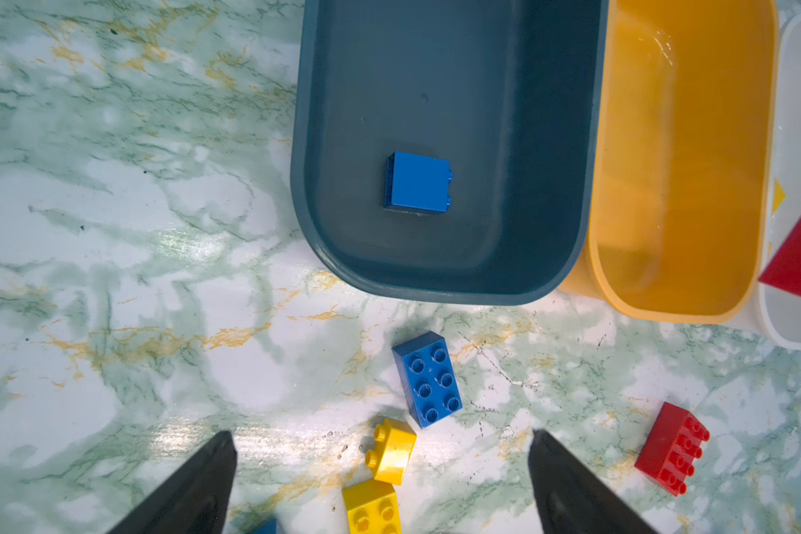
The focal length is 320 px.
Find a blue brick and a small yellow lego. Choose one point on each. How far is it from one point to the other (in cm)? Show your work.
Blue brick: pixel (423, 358), depth: about 21.1 cm
Small yellow lego: pixel (371, 502), depth: about 20.2 cm
Offset in the image plane: about 8.9 cm
Depth offset = 21.1 - 20.2 = 0.9 cm
Total distance = sqrt(offset in the image plane^2 + depth offset^2) = sqrt(8.9^2 + 0.9^2) = 8.9 cm
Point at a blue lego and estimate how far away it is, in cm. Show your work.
Location: (419, 176)
Edge pixels: (386, 180), (448, 186)
Span in pixels = sqrt((448 - 386)^2 + (186 - 180)^2) = 62 px
True span: about 4.1 cm
Depth = focal length * true span / span in pixels = 320 * 4.1 / 62 = 21.2 cm
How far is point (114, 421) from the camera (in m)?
0.177
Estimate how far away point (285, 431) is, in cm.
20.4
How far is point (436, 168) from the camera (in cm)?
21.2
